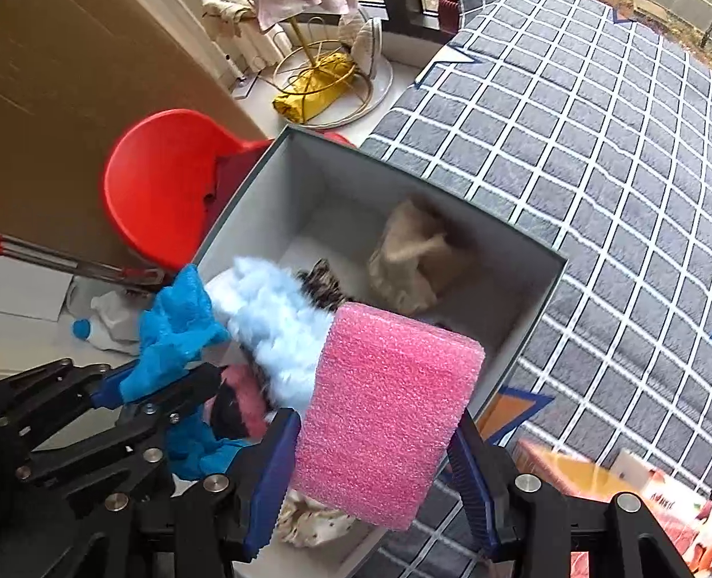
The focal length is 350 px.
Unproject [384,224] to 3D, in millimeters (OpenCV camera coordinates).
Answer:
(23, -54, 291)

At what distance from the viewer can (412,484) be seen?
0.096 meters

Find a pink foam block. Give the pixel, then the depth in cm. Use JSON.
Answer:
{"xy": [387, 414], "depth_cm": 9.9}

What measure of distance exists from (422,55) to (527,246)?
3.354ft

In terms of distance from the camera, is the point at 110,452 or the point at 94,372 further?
the point at 94,372

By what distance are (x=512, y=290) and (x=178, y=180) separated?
607 mm

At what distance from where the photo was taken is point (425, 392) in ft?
0.318

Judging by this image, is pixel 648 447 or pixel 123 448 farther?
pixel 648 447

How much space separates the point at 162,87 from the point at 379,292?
73.7 cm

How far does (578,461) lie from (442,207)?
0.690ft

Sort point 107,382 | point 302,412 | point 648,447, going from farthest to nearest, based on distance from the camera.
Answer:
point 648,447
point 302,412
point 107,382

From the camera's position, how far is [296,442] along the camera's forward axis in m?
0.104

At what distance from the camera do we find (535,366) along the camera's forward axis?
0.790 feet

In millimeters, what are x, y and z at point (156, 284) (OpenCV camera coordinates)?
(-520, -23, 816)

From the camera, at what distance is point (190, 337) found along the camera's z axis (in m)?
0.134

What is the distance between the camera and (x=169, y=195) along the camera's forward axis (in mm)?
575

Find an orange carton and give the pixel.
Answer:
[656, 505]

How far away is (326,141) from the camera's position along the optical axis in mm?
216

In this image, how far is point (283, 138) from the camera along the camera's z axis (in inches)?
9.03

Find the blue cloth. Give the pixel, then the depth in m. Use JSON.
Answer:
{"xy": [176, 328], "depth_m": 0.145}
